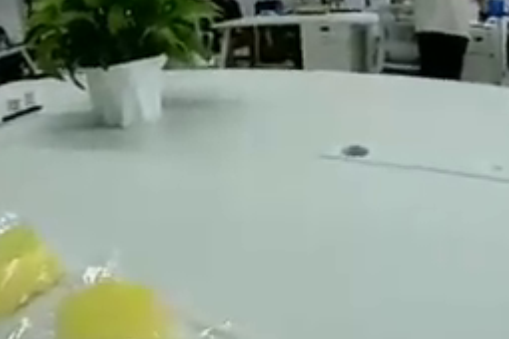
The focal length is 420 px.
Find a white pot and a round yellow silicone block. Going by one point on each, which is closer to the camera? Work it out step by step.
White pot: pixel (124, 90), depth: about 76.9 cm
Round yellow silicone block: pixel (116, 336), depth: about 26.4 cm
Comparison: 26.4 < 76.9
Closer: round yellow silicone block
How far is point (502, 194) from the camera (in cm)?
40.8
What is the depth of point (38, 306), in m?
0.353
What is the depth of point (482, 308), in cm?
26.8
